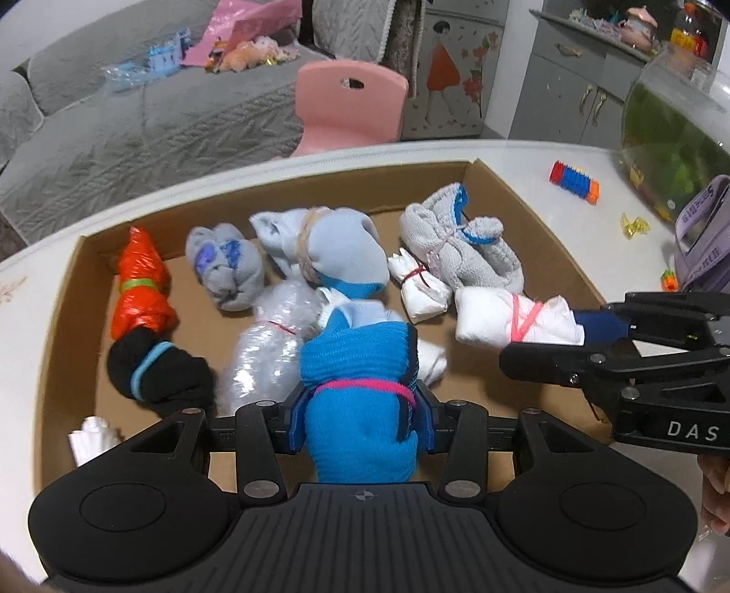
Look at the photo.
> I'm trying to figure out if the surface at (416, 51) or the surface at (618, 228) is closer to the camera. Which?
surface at (618, 228)
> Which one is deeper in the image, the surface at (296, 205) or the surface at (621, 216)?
surface at (621, 216)
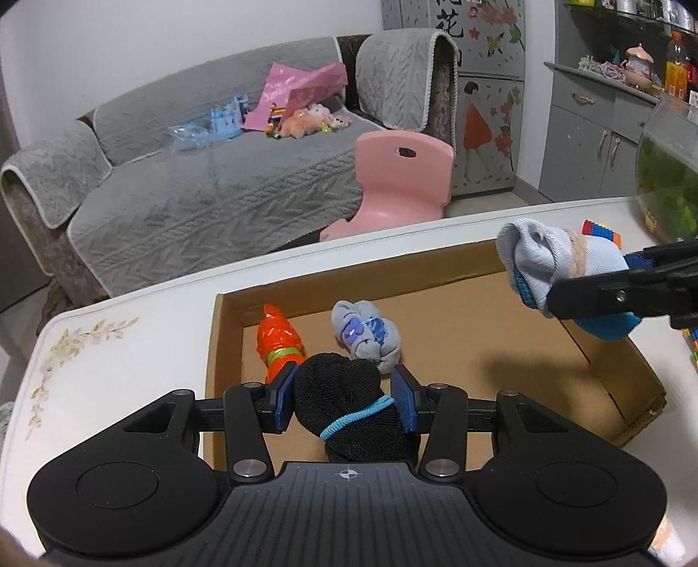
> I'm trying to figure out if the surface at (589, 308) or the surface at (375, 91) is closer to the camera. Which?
surface at (589, 308)
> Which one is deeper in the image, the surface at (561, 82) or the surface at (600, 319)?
surface at (561, 82)
